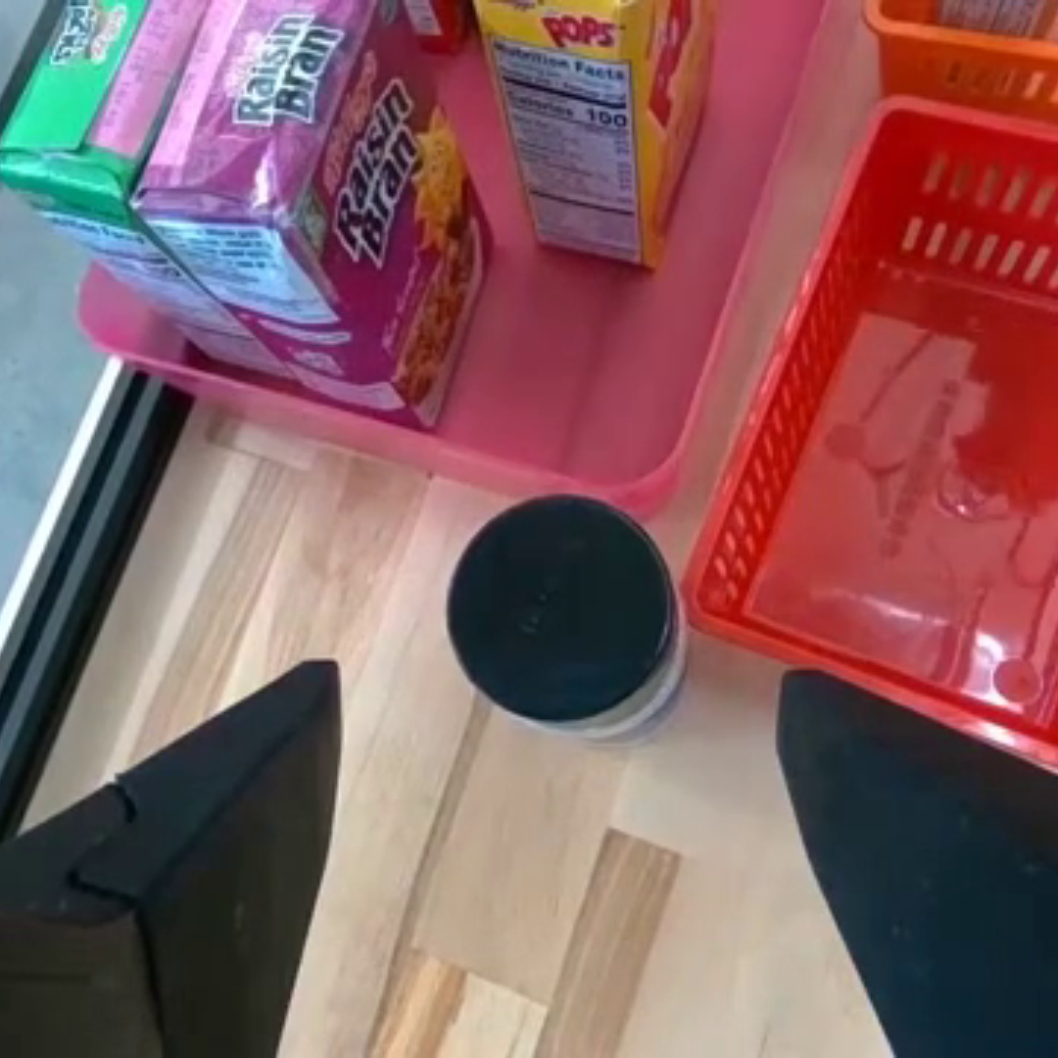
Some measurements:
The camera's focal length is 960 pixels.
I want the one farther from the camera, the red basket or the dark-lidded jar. the red basket
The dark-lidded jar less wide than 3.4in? yes
